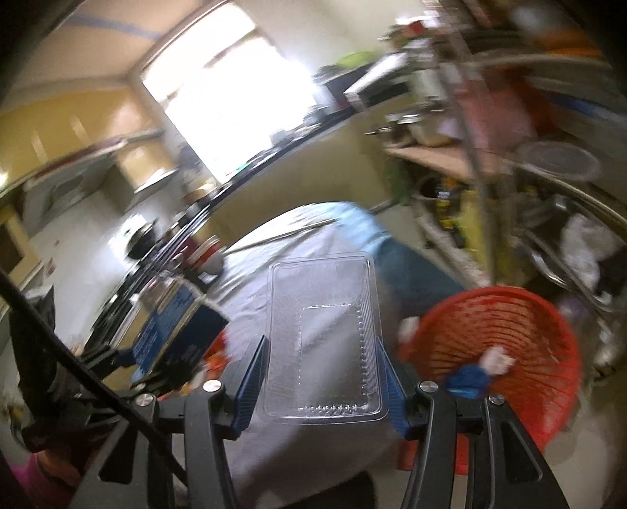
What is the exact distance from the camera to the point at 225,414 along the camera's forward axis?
0.070 m

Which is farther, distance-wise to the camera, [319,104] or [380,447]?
[319,104]

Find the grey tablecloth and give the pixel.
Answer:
[314,450]

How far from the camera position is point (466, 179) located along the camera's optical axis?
16.56 inches

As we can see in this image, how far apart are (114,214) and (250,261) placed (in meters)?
1.610

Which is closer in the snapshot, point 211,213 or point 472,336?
point 472,336

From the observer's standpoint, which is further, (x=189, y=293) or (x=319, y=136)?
(x=319, y=136)

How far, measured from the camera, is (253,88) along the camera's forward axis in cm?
162.8

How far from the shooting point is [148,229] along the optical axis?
4.038 feet

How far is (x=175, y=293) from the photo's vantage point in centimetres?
17.9

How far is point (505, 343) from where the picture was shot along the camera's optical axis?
0.920 feet

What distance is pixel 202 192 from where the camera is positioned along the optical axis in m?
1.869

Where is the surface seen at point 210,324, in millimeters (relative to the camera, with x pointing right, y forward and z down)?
(-81, 169, 37)

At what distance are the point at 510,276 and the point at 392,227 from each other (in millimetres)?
1079

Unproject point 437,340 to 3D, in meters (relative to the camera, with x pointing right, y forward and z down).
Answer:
(0.172, 0.308, 0.093)

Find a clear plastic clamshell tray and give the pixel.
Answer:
(323, 337)

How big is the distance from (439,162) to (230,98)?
2.069m

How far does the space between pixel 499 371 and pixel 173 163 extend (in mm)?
2569

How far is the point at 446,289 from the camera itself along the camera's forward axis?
1.455ft
